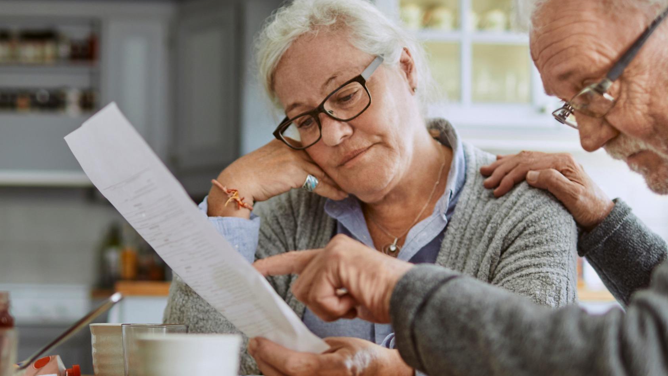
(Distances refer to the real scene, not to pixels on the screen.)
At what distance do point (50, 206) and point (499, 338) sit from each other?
4.68 metres

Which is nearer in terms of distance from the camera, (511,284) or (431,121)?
(511,284)

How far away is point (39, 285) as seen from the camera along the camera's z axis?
15.7 ft

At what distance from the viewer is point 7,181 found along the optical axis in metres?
4.59

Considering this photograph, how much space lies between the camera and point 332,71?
1.44 meters

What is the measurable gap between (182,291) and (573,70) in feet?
2.51

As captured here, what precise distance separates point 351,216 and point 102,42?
3517 millimetres

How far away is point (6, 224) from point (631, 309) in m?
4.82

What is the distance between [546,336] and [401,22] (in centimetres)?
106

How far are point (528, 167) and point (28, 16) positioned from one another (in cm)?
404

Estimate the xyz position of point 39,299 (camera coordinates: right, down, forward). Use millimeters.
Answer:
(-1613, 611, 4583)

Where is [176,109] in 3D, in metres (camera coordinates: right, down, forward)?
(-0.87, -0.43, 4.65)

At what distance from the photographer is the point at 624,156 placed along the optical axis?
1.06m

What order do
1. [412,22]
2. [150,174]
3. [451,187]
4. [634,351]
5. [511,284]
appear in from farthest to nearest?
[412,22] → [451,187] → [511,284] → [150,174] → [634,351]

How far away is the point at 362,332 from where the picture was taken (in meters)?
1.41

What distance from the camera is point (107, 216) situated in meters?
4.96

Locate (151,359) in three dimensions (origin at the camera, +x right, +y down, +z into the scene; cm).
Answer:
(-14, 14, 67)

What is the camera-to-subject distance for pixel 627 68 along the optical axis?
91cm

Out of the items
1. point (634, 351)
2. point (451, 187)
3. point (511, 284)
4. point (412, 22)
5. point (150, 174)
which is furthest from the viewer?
point (412, 22)

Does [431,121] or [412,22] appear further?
[412,22]

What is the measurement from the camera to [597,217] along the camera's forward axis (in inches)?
50.9

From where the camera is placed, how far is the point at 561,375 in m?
0.62

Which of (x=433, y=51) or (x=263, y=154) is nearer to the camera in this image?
(x=263, y=154)
